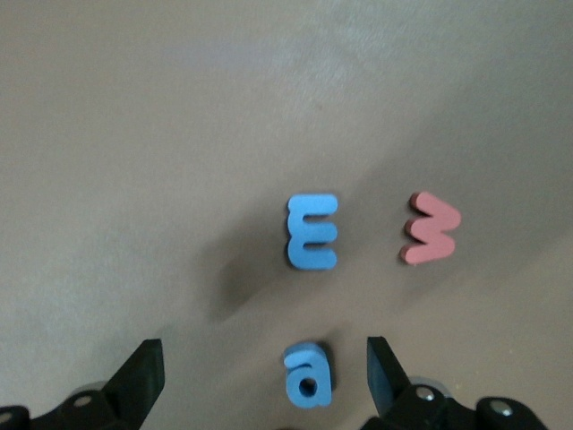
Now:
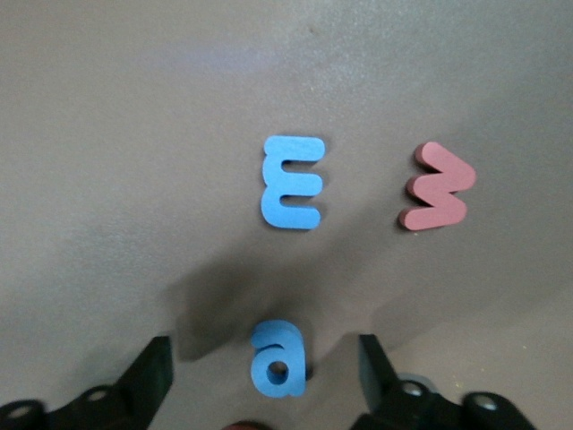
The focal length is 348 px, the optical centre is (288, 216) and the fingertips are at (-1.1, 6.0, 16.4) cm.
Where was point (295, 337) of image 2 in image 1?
[320, 356]
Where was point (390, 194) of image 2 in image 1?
[392, 235]
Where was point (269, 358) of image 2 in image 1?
[301, 376]
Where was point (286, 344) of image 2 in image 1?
[313, 363]
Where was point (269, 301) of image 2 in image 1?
[297, 327]
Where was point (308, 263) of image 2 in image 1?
[327, 294]
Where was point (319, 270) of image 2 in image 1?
[337, 299]
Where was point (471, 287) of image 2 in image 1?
[463, 305]
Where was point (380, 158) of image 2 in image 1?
[382, 205]
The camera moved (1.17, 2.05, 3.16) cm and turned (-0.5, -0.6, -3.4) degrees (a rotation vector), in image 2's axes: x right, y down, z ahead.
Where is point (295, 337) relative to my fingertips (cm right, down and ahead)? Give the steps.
Same point in image 1: (320, 356)
Lens distortion: small, but the point shifts too little to triangulate reliably
Depth by eye ≈ 14.9 cm
Right of the camera = (x − centre x) × depth ÷ focal length = (295 − 288) × 14.9 ÷ 348 = 0.3 cm
Down from the camera = (y − centre y) × depth ÷ focal length = (337 − 216) × 14.9 ÷ 348 = 5.2 cm
From the fingertips = (right, down, depth) − fingertips = (0.3, 5.2, 14.9) − (-1.1, 6.0, 16.4) = (1.4, -0.8, -1.5) cm
Between the fingers? yes
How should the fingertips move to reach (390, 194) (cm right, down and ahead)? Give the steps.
Same point in image 1: (392, 235)
Lens distortion: small
With the camera's turn undone = (392, 235) rotated by (0.5, 0.6, 3.4) degrees = (395, 238)
Disparity in y = 238 − 194 = 44 px
Pixels from centre = 238 − 216 = 22 px
Depth = (focal length × move down − pixels from centre × move ahead) ÷ disparity = (348 × 2.05 − 22 × 3.16) ÷ 44 = (713.4 − 69.52) ÷ 44 = 643.88 ÷ 44 = 14.6 cm
Right of the camera = (x − centre x) × depth ÷ focal length = (390 − 288) × 14.6 ÷ 348 = 4.3 cm
Down from the camera = (y − centre y) × depth ÷ focal length = (194 − 216) × 14.6 ÷ 348 = -0.9 cm
From the fingertips = (right, down, depth) − fingertips = (4.3, -0.9, 14.6) − (-1.1, 6.0, 16.4) = (5.4, -6.9, -1.8) cm
Between the fingers? no
